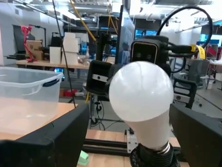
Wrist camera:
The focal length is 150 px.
how far is the point at 143,142 from the bulb at pixel 141,93 in real life
Use cm.
Answer:
roughly 5.8 centimeters
How much distance separates the camera from the bulb at pixel 141,93? Use cm.
Answer:
roughly 12.3 centimeters
Camera-to-point at 164,119 range? Use cm.
Answer:
roughly 12.9 centimeters
I want the one farther from the camera, the point at 35,14 or the point at 143,142.
Answer:
the point at 35,14
how far away is the point at 219,38 from the camera in this shot
Use cm.
Answer:
roughly 513.9 centimeters
Compute the depth of the point at 177,23 in camera coordinates. Use cm.
Answer:
roughly 539.2 centimeters
What depth would a depth sensor at the camera report for the point at 214,142? Use cm.
Answer:
roughly 6.4 centimeters
